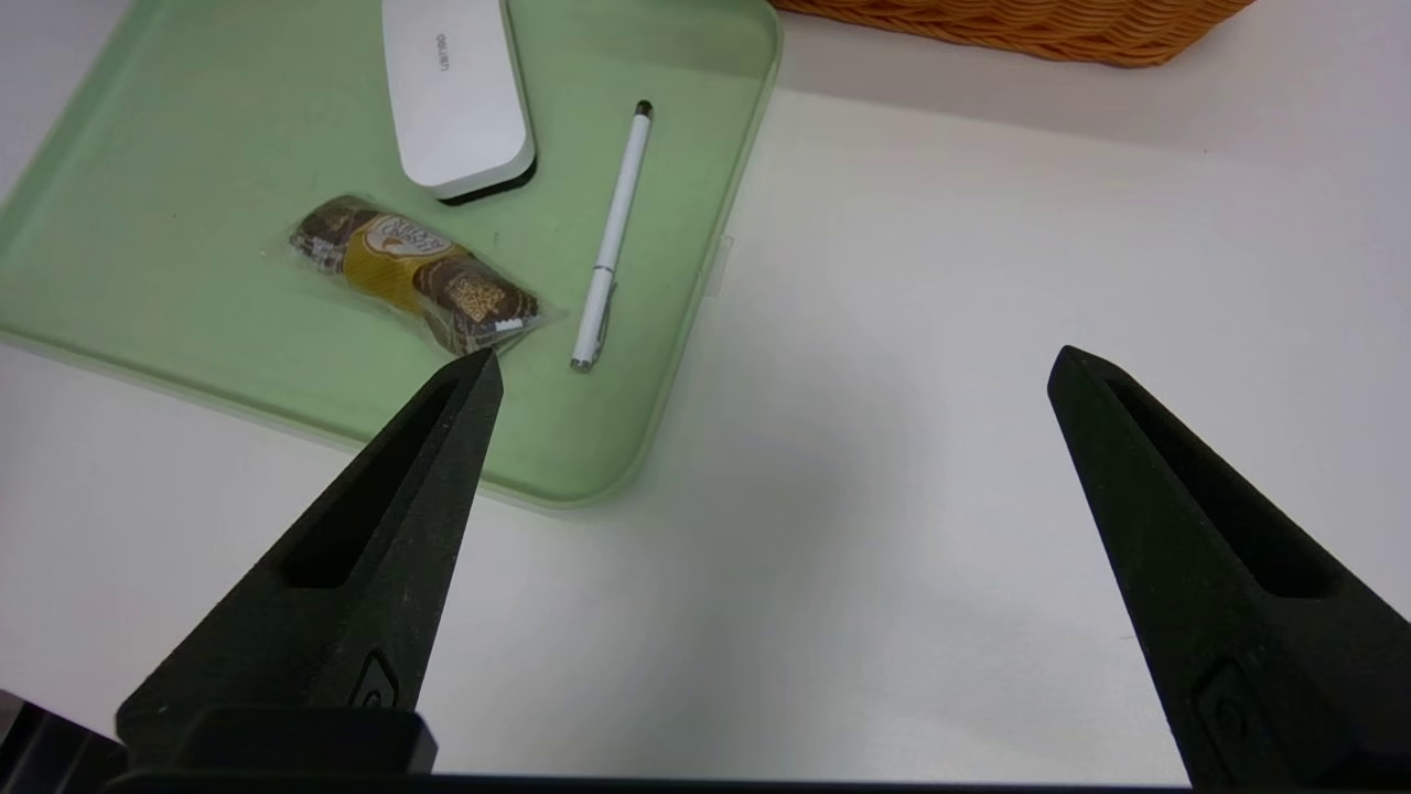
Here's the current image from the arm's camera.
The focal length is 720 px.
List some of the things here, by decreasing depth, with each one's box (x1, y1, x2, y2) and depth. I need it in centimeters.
- green tray: [0, 0, 780, 506]; 37.1 cm
- white rectangular device: [383, 0, 536, 203]; 32.9 cm
- white pen: [571, 100, 653, 373]; 31.0 cm

